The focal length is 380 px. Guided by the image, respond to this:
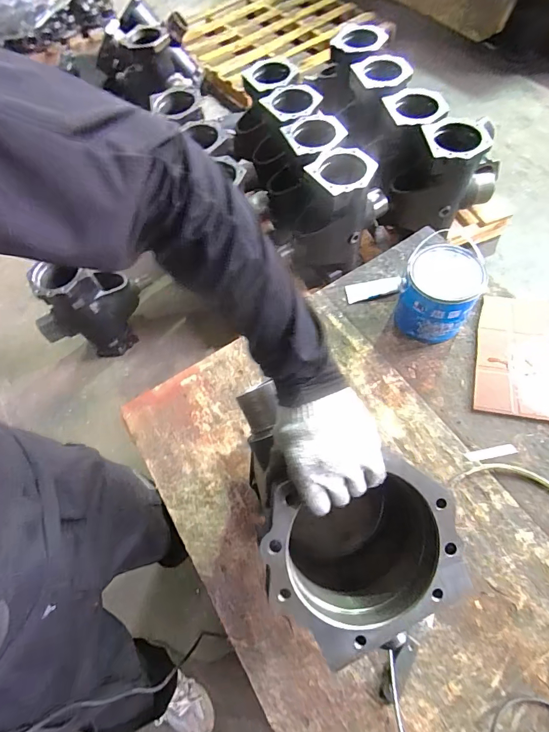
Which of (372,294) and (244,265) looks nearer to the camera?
(244,265)

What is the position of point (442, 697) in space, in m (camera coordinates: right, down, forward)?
(0.274, 0.540, 0.626)

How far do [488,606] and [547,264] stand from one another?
1.353 meters

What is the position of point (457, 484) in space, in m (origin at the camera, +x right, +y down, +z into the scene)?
(0.361, 0.233, 0.760)

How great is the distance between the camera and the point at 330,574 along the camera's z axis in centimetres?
47.1

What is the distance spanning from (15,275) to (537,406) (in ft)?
6.810

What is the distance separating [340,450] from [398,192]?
1165 mm

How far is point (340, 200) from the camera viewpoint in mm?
1164

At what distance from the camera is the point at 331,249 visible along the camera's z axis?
4.361ft

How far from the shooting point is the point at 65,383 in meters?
1.570

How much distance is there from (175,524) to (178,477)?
0.092 meters

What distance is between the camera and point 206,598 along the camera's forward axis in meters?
1.147

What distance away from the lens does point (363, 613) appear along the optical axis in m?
0.377

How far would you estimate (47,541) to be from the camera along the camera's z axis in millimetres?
467

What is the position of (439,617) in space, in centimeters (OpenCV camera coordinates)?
(28.7, 43.9, 67.2)

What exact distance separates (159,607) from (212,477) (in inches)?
23.58

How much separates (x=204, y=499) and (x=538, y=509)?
0.647m

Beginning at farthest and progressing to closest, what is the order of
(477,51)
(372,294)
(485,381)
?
1. (477,51)
2. (372,294)
3. (485,381)

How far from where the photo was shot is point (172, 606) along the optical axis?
3.700ft

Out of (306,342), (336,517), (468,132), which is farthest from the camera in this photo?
(468,132)

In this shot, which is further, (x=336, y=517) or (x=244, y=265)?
(x=336, y=517)

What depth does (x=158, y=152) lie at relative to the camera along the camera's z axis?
250mm

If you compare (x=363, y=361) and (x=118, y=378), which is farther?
(x=118, y=378)
